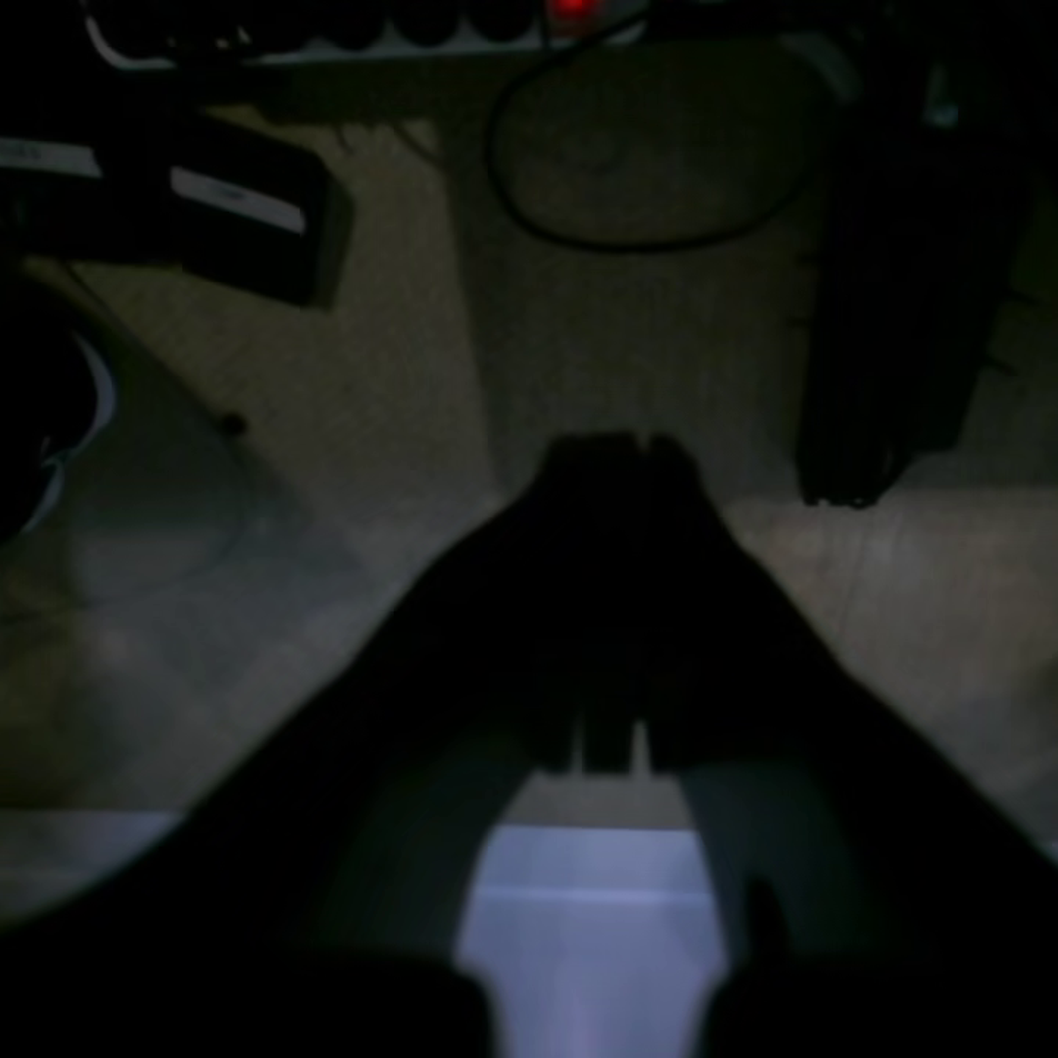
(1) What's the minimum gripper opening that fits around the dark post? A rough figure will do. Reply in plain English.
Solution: Roughly 12 centimeters.
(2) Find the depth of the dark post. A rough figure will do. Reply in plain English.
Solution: It's 55 centimeters away.
